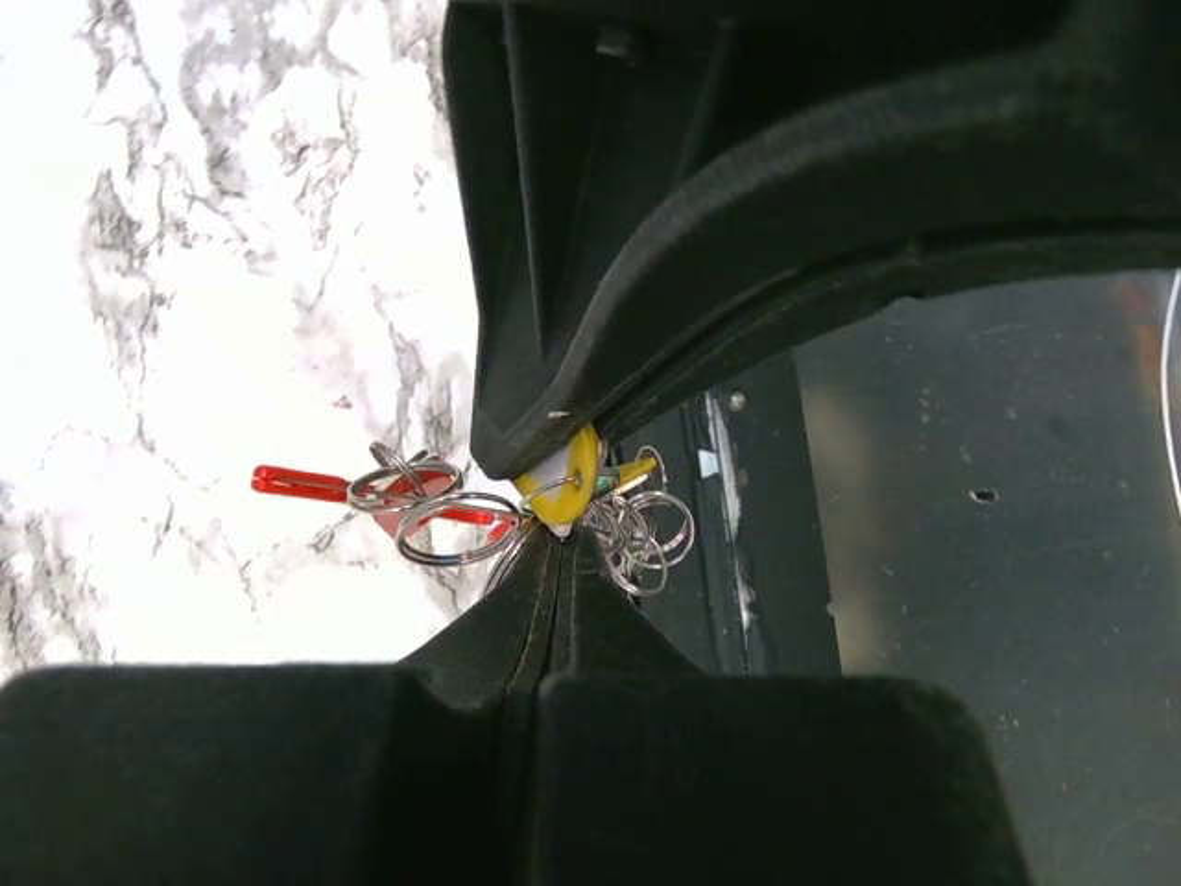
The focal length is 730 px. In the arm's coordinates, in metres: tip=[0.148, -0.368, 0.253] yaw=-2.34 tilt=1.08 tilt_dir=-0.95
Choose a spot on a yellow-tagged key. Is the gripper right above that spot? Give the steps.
Yellow-tagged key: pixel (565, 495)
Where the gripper would land: (443, 565)
Error right in the image: about -0.007 m (measured in the arm's xy plane; from this camera angle, the point appears right of the landing spot)
Error up in the image: about 0.007 m
Image right, in the arm's axes = (cos(yaw), sin(yaw)) = (cos(-2.34), sin(-2.34)) = (-0.696, -0.718)
Image up, in the arm's axes = (-sin(yaw), cos(yaw)) = (0.718, -0.696)
Move = error right * image right + error up * image up = -0.007 * (-0.696, -0.718) + 0.007 * (0.718, -0.696) = (0.010, 0.000) m
New position = tip + move = (0.148, -0.368) + (0.010, 0.000) = (0.158, -0.368) m
Length of the move = sqrt(0.010^2 + 0.000^2) = 0.010 m
Lined up (within 0.02 m)? 0.010 < 0.02, so yes
